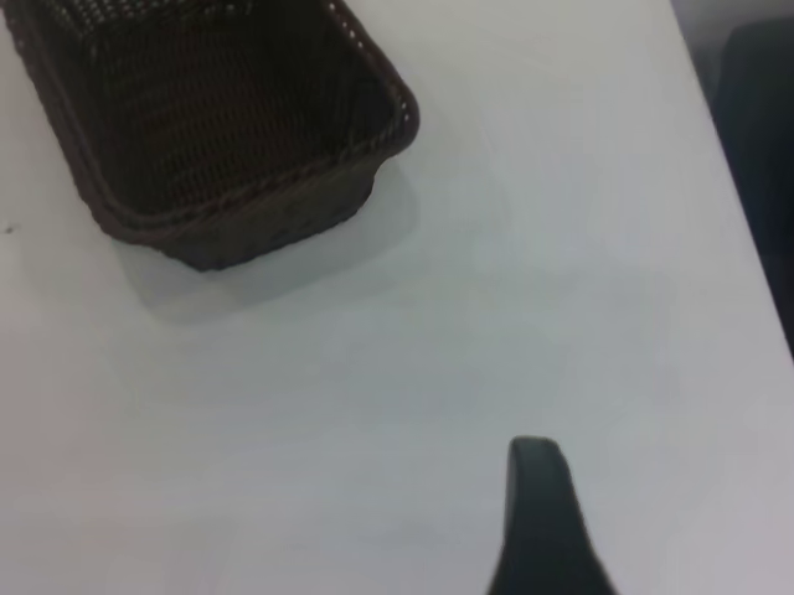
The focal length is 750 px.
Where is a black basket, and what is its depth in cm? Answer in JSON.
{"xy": [212, 124], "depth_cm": 55.0}
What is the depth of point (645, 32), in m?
0.659
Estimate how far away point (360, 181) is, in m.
0.462
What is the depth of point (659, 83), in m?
0.627
